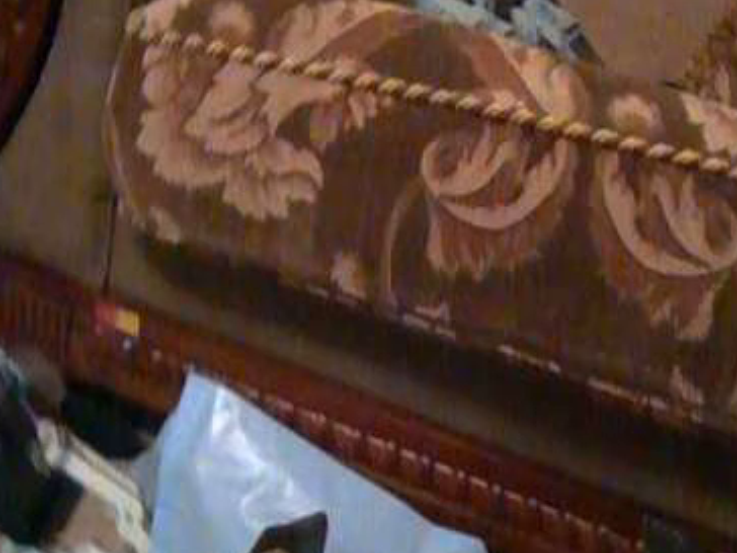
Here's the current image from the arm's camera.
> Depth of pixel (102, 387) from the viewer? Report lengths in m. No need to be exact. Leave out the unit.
0.83
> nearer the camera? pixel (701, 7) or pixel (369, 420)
pixel (369, 420)
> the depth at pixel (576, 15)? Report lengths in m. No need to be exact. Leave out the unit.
1.35
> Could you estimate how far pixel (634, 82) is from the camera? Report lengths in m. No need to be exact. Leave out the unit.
0.59
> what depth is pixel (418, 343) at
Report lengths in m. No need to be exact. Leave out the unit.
0.70
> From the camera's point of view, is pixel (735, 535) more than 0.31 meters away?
Yes
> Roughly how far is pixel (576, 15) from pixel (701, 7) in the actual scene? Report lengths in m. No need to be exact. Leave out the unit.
0.26
